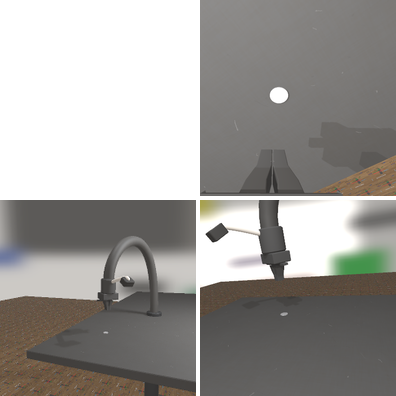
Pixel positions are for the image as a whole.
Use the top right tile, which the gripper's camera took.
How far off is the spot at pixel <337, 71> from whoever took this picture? ~25.0 centimetres.
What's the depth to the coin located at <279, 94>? ~25.6 centimetres.
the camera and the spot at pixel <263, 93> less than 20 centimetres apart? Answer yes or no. No.
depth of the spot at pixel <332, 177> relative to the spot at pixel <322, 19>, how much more ~13.2 centimetres.
